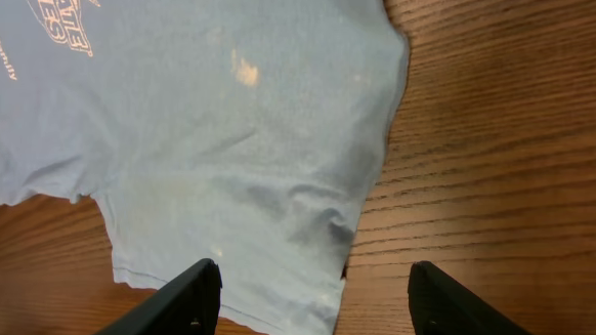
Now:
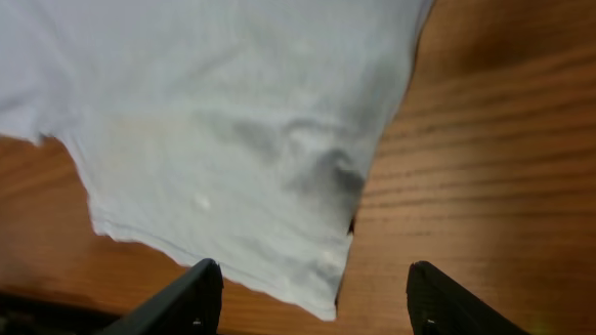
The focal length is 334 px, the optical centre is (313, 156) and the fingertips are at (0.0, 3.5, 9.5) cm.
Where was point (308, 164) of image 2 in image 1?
[308, 220]
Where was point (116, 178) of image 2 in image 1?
[140, 231]
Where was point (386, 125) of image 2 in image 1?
[369, 191]
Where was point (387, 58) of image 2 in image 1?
[368, 142]
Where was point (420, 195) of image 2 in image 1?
[399, 244]
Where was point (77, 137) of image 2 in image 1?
[109, 196]
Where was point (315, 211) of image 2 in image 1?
[314, 259]
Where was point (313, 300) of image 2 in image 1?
out of view
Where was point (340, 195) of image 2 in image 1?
[334, 245]
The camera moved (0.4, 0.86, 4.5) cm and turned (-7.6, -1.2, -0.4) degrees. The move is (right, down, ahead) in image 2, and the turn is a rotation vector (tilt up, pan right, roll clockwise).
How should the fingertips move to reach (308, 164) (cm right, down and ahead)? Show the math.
In image 1: (308, 220)
Lens distortion: small
Without the rotation = (308, 220) rotated by (7.6, 1.2, 0.4) degrees = (315, 175)
Shift in y = 175 − 164 = 11 px
Pixels from centre = 175 − 156 = 19 px
Depth = (focal length × move down − pixels from centre × move ahead) ÷ shift = (334 × 0.86 − 19 × 4.5) ÷ 11 = (287.24 − 85.5) ÷ 11 = 201.74 ÷ 11 = 18.3 cm
Right of the camera = (x − centre x) × depth ÷ focal length = (308 − 313) × 18.3 ÷ 334 = -0.3 cm
Down from the camera = (y − centre y) × depth ÷ focal length = (164 − 156) × 18.3 ÷ 334 = 0.4 cm
Offset = (right, down, depth) − fingertips = (-0.3, 0.4, 18.3) − (0.0, 3.5, 9.5) = (-0.3, -3.1, 8.8) cm
Would the fingertips close on that exact spot? no
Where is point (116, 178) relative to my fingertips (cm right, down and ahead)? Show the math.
In image 1: (140, 231)
Lens distortion: small
Without the rotation = (140, 231) rotated by (7.6, 1.2, 0.4) degrees = (152, 184)
Shift in x = 152 − 116 = 36 px
Pixels from centre = 152 − 313 = -161 px
Depth = (focal length × move right − pixels from centre × move ahead) ÷ shift = (334 × 0.4 − (-161) × 4.5) ÷ 36 = (133.6 − (-724.5)) ÷ 36 = 858.1 ÷ 36 = 23.8 cm
Right of the camera ≈ -14.2 cm
Down from the camera ≈ 1.6 cm
Offset = (right, down, depth) − fingertips = (-14.2, 1.6, 23.8) − (0.0, 3.5, 9.5) = (-14.2, -1.9, 14.3) cm
Would the fingertips close on that exact spot? no
